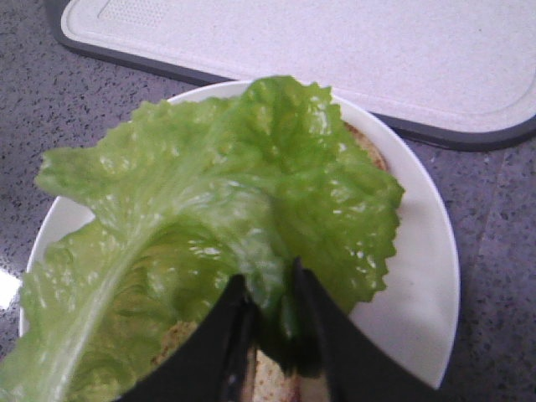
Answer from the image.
Which direction along each gripper axis, and how far, to get the fingertips on the green lettuce at <205, 192>, in centimetres?

Left 2.0 cm, up 2.9 cm, forward 1.2 cm.

For pointing straight at the plate at <410, 318>, is the needed shift up or down in the camera frame?

Down.

Give the horizontal offset in the image from the fingertips to the plate at <410, 318>. Report lengths in centimetres.

Right 5.1 cm.

